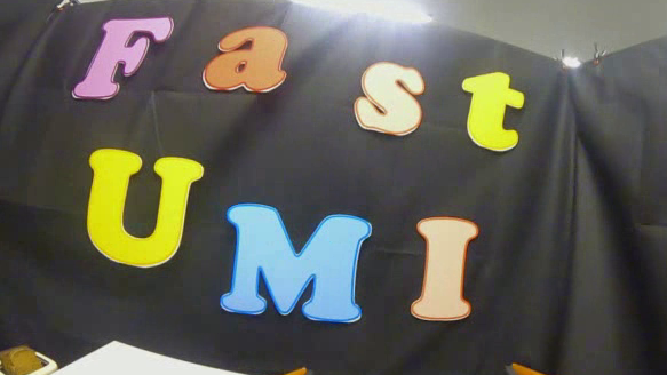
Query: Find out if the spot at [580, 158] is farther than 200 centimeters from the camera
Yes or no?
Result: No
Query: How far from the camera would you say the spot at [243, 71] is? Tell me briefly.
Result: The camera depth at the spot at [243, 71] is 87.8 centimeters.
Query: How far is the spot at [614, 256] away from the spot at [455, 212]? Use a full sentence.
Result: The direct distance between the spot at [614, 256] and the spot at [455, 212] works out to 39.9 centimeters.
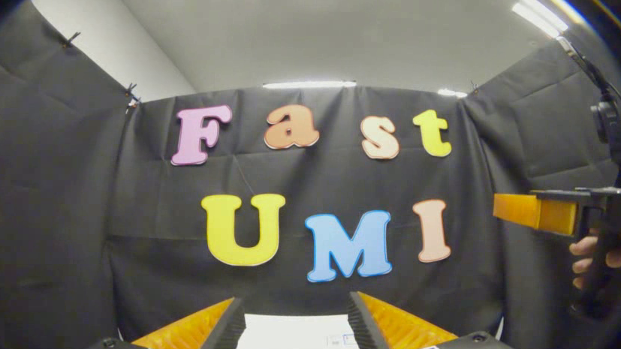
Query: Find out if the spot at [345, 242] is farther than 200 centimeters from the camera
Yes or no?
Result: No
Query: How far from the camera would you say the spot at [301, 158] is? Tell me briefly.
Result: The camera depth at the spot at [301, 158] is 106.3 centimeters.
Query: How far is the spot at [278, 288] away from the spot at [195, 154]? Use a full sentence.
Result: The direct distance between the spot at [278, 288] and the spot at [195, 154] works out to 77.9 centimeters.
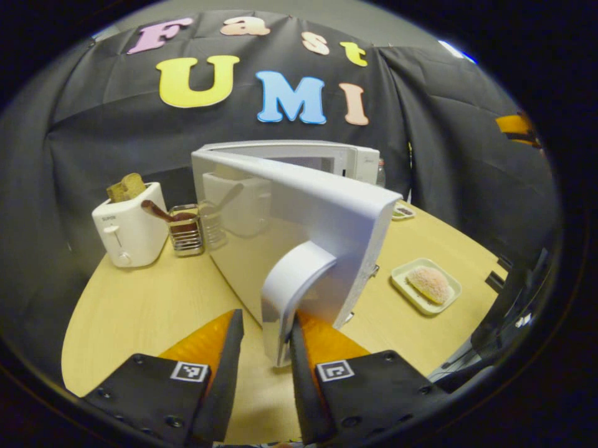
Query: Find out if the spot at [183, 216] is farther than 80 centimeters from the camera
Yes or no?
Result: No
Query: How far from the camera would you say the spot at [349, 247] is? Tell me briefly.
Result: The camera depth at the spot at [349, 247] is 10.5 centimeters.
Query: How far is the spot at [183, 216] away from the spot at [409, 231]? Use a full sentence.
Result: The direct distance between the spot at [183, 216] and the spot at [409, 231] works out to 68.0 centimeters.
